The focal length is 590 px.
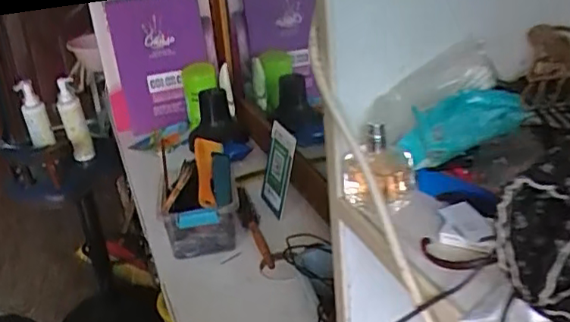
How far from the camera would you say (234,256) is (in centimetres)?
105.3

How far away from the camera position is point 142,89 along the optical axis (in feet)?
5.850

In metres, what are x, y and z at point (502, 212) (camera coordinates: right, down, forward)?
(0.109, 0.026, 0.296)

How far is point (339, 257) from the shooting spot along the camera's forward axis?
1.610 ft

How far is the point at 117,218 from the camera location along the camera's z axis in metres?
2.315

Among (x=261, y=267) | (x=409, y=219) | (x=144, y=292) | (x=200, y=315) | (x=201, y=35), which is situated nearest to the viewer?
(x=409, y=219)

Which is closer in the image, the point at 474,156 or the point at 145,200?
the point at 474,156

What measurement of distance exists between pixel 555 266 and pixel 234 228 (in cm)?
84.4

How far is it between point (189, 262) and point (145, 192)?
384mm

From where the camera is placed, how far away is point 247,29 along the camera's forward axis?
78.65 inches

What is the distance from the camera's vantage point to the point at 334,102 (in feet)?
1.427

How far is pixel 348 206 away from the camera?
449 mm

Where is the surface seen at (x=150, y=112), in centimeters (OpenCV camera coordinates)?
(-39.5, -14.4, 172.5)

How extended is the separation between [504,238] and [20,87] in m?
1.693

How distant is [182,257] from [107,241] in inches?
41.64

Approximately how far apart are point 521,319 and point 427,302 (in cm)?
5.8

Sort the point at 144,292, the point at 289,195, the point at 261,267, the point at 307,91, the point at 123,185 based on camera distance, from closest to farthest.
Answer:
the point at 261,267, the point at 289,195, the point at 307,91, the point at 144,292, the point at 123,185

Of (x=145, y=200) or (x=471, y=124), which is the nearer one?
(x=471, y=124)

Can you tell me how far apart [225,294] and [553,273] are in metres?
0.768

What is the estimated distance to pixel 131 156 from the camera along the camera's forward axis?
156.3 cm

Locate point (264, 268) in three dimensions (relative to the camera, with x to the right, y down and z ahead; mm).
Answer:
(-36, 186, 1021)

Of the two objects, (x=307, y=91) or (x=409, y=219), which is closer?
(x=409, y=219)

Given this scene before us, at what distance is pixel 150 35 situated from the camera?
1.763m
